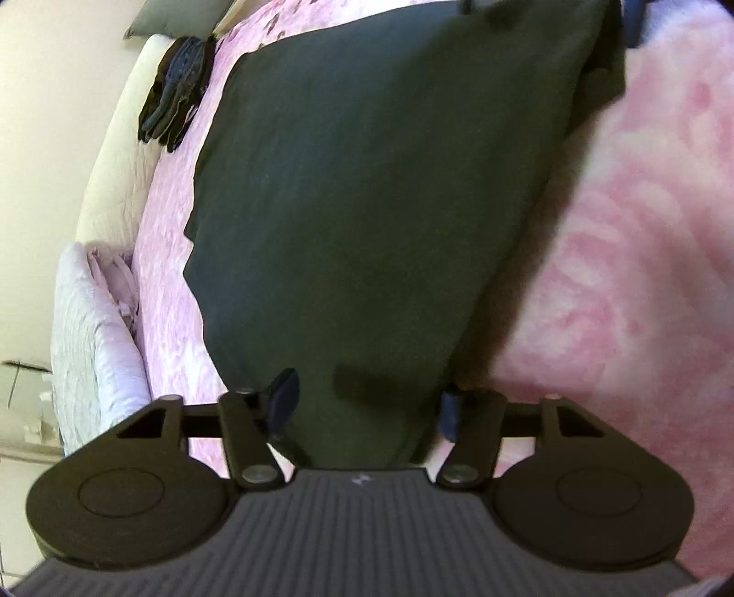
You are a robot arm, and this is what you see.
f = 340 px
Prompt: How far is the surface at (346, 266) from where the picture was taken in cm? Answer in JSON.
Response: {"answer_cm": 16.6}

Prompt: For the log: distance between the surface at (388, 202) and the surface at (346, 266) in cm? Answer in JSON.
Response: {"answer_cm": 3.8}

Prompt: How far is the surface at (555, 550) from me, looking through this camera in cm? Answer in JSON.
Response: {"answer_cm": 3.5}

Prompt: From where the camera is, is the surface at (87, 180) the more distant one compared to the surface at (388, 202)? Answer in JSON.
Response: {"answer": true}

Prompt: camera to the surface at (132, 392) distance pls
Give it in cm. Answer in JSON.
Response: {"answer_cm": 52.9}

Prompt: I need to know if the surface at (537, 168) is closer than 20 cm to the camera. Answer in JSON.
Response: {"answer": true}

